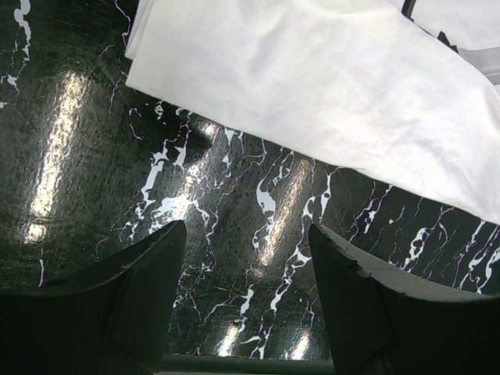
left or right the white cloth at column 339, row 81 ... Right.
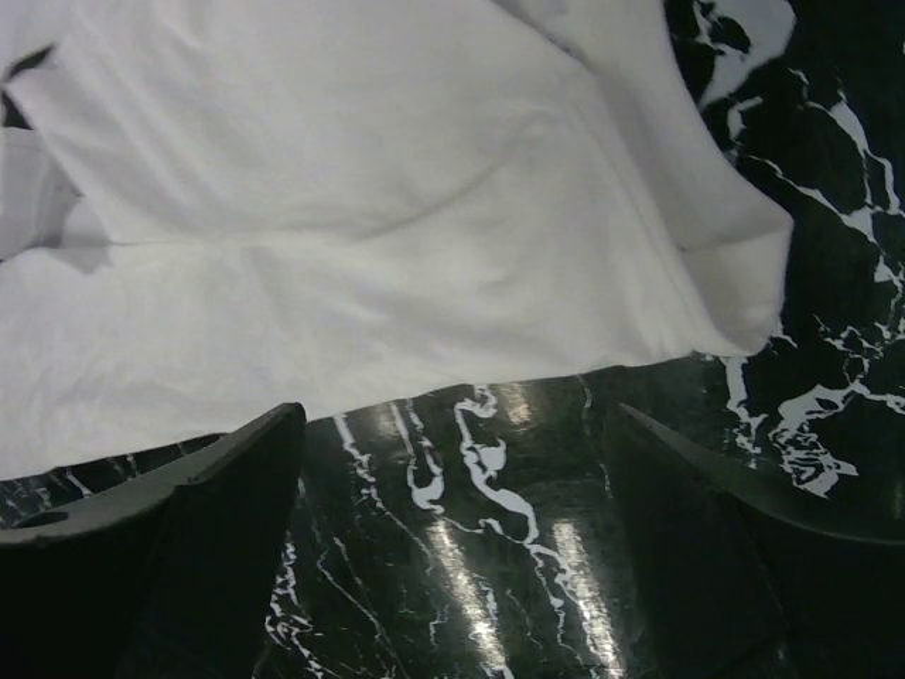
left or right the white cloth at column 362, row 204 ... Left.
